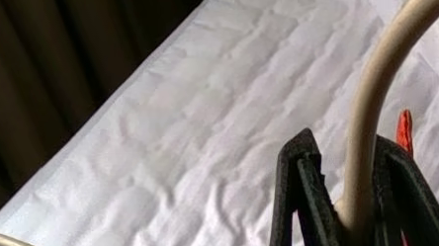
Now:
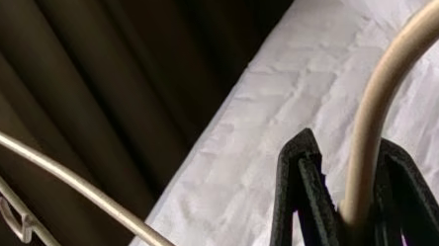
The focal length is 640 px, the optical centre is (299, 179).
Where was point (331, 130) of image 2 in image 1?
[283, 78]
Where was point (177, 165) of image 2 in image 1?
[123, 78]
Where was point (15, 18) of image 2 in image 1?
out of view
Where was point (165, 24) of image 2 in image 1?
out of view
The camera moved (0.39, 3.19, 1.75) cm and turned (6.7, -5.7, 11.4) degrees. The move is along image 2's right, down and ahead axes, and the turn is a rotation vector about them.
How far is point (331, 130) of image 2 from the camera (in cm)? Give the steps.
In image 1: (283, 78)
Lens distortion: small
Corrected for the turn = (283, 78) rotated by (-6.7, 5.7, -11.4) degrees = (334, 152)
Shift in y = 152 − 130 = 22 px
Pixels from centre = 152 − 179 = -27 px
Depth = (focal length × move down − pixels from centre × move ahead) ÷ shift = (640 × 3.19 − (-27) × 1.75) ÷ 22 = (2041.6 − (-47.25)) ÷ 22 = 2088.85 ÷ 22 = 94.9 cm
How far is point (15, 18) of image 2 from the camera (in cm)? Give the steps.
In image 1: out of view, so can't triangulate
Estimated depth ≈ 139.7 cm
